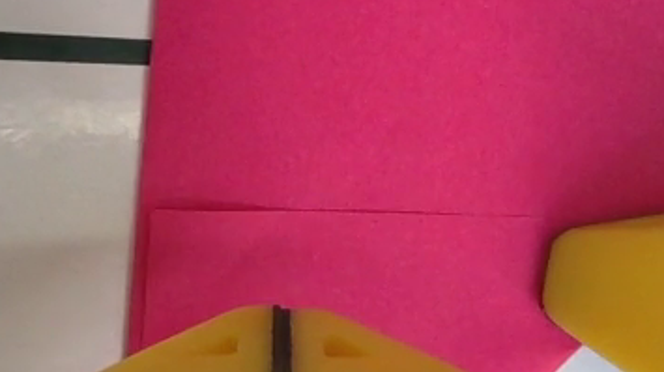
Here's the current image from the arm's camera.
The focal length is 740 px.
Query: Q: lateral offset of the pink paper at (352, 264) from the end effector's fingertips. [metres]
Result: right by 0.012
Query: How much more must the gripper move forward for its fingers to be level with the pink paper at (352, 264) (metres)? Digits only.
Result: 0.032
